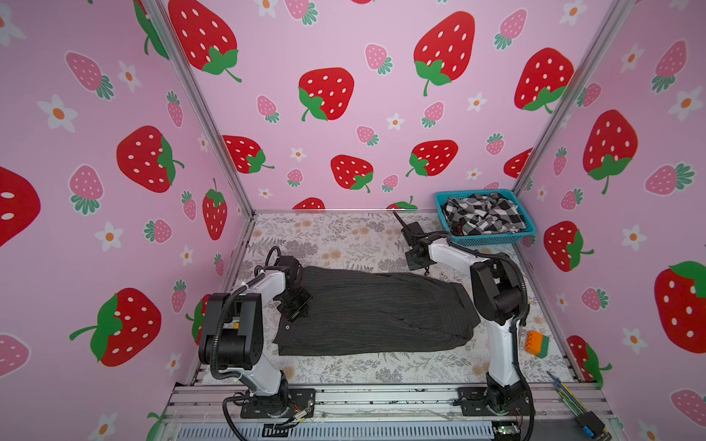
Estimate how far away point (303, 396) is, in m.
0.758
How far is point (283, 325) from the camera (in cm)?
87.8
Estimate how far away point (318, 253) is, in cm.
109.2
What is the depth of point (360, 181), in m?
1.147
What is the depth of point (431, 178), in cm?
113.5
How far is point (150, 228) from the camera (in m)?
0.694
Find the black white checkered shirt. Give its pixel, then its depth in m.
(467, 215), 1.077 m
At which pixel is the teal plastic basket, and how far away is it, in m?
(467, 215), 1.077 m
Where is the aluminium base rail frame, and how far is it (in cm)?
(441, 412), 74.4 cm
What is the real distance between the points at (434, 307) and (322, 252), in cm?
48.2
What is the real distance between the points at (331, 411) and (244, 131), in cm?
96.0
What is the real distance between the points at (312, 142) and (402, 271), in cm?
60.2
